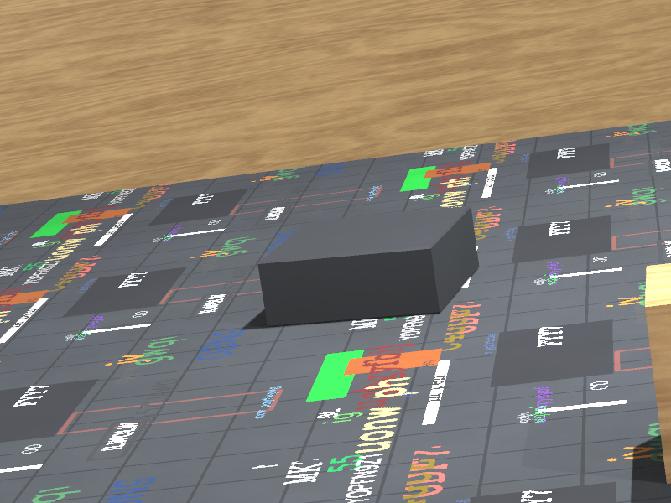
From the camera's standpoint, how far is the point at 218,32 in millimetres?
3130

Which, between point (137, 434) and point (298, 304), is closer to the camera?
point (137, 434)

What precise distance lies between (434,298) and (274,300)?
2.42 inches

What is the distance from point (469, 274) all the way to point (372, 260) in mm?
62

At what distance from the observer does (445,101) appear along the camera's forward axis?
10.565 ft

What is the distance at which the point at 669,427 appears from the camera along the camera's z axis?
0.624m

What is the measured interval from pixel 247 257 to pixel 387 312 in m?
0.165

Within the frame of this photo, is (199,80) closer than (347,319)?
No

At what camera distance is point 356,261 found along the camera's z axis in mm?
864

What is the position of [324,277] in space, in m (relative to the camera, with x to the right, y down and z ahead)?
(-0.004, 0.009, 0.869)

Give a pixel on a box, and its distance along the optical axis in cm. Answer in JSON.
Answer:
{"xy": [369, 267], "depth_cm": 86.3}

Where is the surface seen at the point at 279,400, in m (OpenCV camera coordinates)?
(-0.018, 0.049, 0.773)

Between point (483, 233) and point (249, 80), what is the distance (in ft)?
7.133

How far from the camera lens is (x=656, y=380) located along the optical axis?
0.622m

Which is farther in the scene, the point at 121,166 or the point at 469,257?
the point at 121,166

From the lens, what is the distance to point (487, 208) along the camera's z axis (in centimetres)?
104.9

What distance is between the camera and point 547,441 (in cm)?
68.2

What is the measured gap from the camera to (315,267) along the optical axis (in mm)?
869
